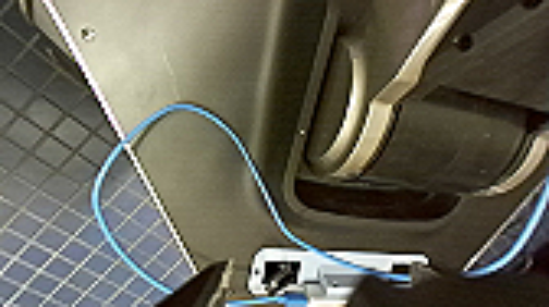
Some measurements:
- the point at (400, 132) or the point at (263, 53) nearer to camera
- the point at (400, 132)
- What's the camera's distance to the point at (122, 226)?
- around 24.5 inches
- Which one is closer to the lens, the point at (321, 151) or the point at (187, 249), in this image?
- the point at (321, 151)
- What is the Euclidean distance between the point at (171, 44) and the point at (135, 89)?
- around 1.9 inches
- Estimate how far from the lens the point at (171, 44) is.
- around 9.4 inches
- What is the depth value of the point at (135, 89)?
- around 9.5 inches
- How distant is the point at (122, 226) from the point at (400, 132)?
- around 23.8 inches
